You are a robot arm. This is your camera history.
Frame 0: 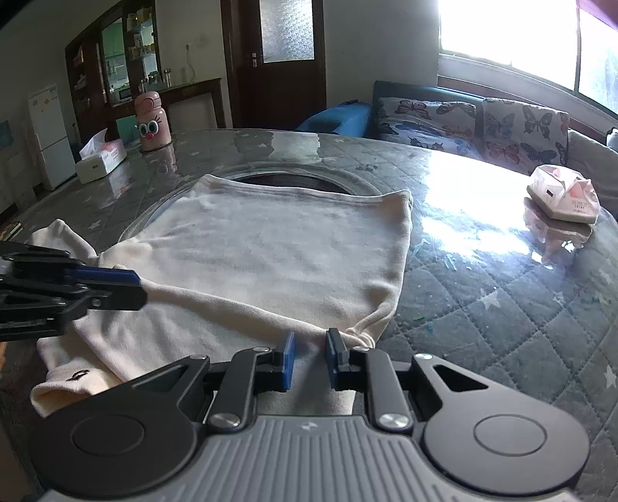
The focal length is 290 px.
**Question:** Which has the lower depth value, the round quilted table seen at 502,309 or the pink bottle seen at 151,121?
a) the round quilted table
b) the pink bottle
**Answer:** a) the round quilted table

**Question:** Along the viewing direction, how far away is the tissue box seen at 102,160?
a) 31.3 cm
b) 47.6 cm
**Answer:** b) 47.6 cm

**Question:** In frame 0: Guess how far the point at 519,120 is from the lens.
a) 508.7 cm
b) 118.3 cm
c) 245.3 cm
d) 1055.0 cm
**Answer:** b) 118.3 cm

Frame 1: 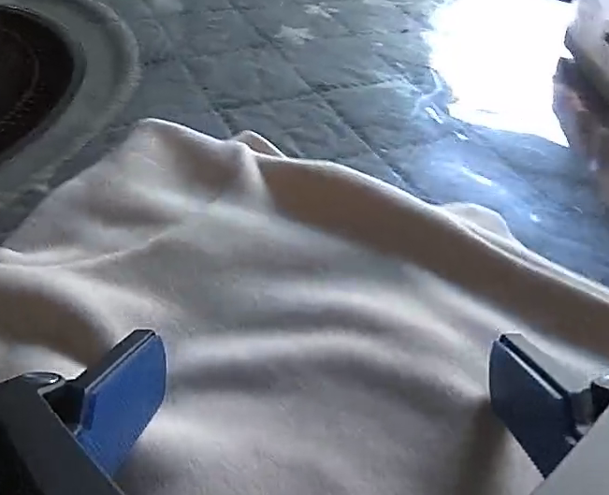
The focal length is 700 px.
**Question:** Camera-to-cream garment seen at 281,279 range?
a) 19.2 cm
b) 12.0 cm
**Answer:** a) 19.2 cm

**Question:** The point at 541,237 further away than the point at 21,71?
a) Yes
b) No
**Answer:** b) No

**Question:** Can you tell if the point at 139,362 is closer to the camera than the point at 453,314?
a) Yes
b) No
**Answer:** a) Yes

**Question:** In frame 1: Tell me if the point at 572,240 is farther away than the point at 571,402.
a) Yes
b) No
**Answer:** a) Yes

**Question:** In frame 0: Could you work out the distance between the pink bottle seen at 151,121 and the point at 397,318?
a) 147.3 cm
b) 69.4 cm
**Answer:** b) 69.4 cm

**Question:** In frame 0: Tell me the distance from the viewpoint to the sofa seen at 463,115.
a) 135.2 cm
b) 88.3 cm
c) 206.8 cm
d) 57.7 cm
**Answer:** a) 135.2 cm

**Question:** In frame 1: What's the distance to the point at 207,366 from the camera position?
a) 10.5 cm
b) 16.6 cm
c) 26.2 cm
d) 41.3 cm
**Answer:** b) 16.6 cm

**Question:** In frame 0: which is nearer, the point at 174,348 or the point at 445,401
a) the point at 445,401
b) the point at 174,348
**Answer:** a) the point at 445,401

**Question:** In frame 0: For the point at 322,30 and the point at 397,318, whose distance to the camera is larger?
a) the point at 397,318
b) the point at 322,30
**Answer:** b) the point at 322,30

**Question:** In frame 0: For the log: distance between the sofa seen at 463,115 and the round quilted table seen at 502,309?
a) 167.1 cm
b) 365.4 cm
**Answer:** a) 167.1 cm

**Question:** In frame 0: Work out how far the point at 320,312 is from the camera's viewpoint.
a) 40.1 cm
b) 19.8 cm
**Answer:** b) 19.8 cm

